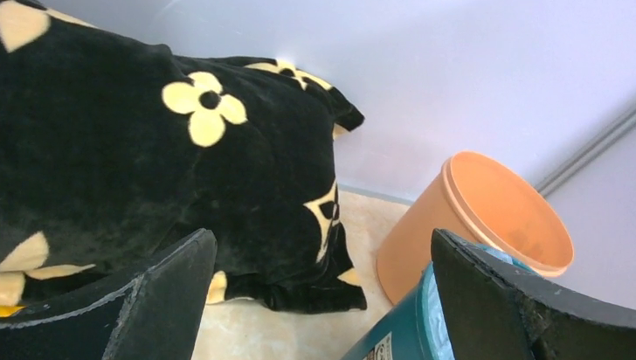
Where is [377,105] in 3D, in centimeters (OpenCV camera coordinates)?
(11.7, -14.6, 74.1)

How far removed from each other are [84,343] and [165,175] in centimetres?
35.4

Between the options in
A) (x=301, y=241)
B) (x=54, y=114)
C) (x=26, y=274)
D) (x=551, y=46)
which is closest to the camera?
(x=54, y=114)

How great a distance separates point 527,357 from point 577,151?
1030 millimetres

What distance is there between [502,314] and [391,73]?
65.5 centimetres

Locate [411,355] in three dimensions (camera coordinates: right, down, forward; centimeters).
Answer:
(7.9, 14.8, 31.3)

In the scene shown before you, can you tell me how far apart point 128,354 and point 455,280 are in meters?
0.095

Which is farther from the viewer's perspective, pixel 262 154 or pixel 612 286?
pixel 612 286

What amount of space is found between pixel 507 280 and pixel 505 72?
2.463ft

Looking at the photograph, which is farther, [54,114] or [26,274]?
[26,274]

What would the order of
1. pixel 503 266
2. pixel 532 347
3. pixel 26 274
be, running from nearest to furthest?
pixel 532 347 < pixel 503 266 < pixel 26 274

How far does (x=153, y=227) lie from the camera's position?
0.418 metres

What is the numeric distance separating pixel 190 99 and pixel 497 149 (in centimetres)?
71.6

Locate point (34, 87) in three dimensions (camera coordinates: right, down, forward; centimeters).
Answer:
(-25.4, -8.2, 33.9)

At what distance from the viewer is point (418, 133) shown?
2.633ft

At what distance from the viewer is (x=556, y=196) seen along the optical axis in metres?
0.956

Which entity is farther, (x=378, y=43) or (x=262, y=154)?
(x=378, y=43)

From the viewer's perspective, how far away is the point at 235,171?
455mm

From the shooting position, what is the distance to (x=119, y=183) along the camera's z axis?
37.5 cm

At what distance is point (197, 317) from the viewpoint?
0.129m

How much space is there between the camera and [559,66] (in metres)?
0.737

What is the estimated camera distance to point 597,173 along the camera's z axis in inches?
34.52

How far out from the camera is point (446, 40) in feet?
2.191
